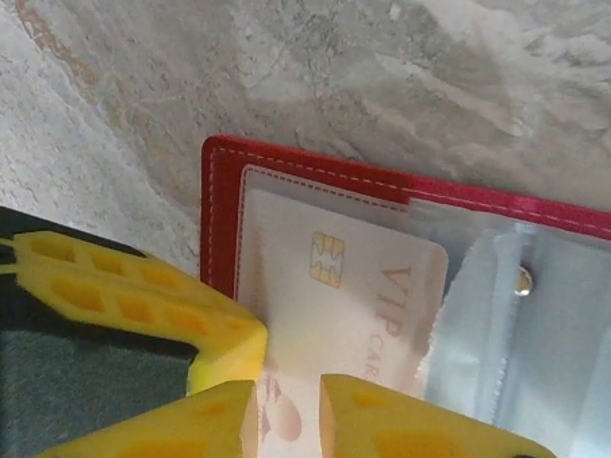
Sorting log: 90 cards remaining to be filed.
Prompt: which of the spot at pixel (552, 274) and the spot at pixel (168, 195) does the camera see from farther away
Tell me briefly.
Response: It's the spot at pixel (168, 195).

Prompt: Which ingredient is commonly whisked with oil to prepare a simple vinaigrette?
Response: Vinegar

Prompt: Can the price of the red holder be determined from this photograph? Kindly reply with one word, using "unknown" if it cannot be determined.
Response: Unknown

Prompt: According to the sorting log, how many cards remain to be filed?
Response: There are 90 cards remaining to be filed.

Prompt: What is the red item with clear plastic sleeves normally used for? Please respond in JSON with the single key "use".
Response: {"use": "holding and protecting cards"}

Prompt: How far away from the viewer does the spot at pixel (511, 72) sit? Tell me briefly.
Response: 0.096 m, roughly.

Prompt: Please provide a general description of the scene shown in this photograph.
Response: An open red holder with stitched edges and clear plastic sleeves lies on a grey, stone-patterned surface, with a pale card in one of its sleeves. Yellow gripper parts with cut-out openings extend into the view from the left and the bottom. A dark area is visible at the lower left.

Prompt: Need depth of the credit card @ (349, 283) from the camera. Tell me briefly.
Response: Close to 0.119 m.

